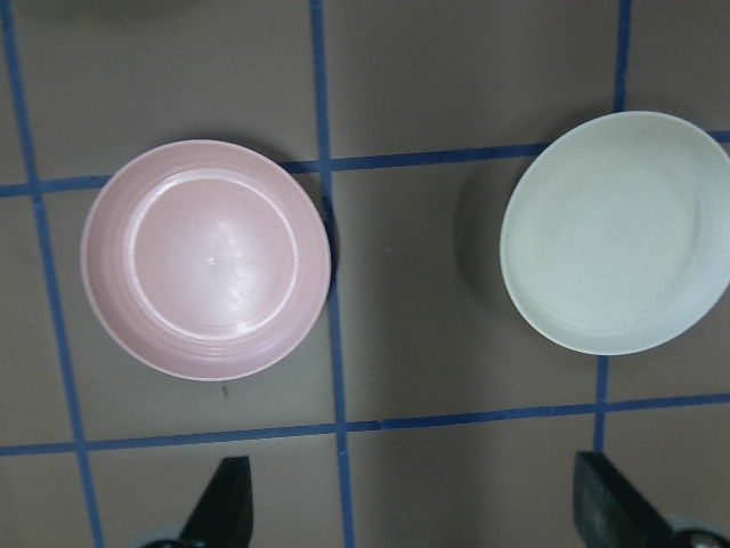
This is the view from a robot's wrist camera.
Of point (x=673, y=497) and point (x=34, y=109), the one nearer the lens is point (x=34, y=109).
The estimated depth of point (x=310, y=276) from the camera is 45.8 cm.
Measured from the camera, point (x=437, y=46) is 42.4 cm away.
The range from the camera to point (x=227, y=195) is 44.6 cm.
Point (x=356, y=156) is at a depth of 44.3 cm.
The estimated depth of point (x=152, y=370) from the camera is 48.6 cm.
